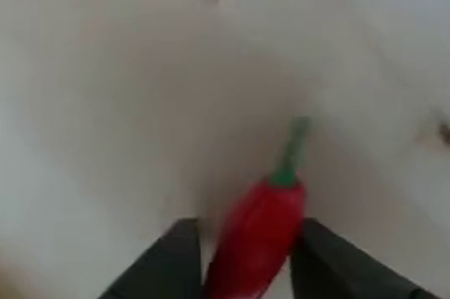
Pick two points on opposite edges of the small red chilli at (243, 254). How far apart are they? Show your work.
Actual size ≈ 1.2 cm
Endpoints: (218, 240), (277, 273)
Size in the image = sqrt((277 - 218)^2 + (273 - 240)^2) = 68 px
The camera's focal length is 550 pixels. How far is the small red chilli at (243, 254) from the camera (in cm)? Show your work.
Distance = focal length * actual size / size in the image = 550 * 1.2 / 68 = 9.7 cm
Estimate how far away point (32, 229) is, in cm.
11.9
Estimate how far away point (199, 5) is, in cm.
10.2
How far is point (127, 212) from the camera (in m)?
0.115
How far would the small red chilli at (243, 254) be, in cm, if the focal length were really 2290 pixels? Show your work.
Distance = focal length * actual size / size in the image = 2290 * 1.2 / 68 = 40.4 cm
